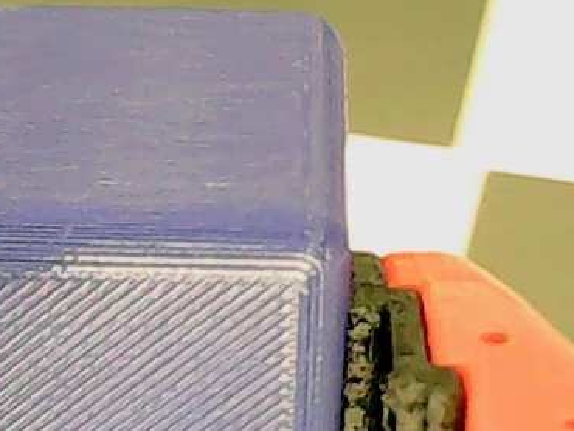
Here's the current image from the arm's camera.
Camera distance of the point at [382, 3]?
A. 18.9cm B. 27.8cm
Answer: B.
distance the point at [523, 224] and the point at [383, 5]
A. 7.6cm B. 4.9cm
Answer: A.
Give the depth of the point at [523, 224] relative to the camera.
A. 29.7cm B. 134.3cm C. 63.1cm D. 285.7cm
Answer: A.
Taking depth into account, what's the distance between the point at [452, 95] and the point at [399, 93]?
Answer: 1.5cm
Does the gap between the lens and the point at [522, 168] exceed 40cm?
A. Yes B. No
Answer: B.
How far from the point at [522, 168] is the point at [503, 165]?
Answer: 0.6cm
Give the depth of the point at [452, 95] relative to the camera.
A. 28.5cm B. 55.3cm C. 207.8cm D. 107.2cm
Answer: A.
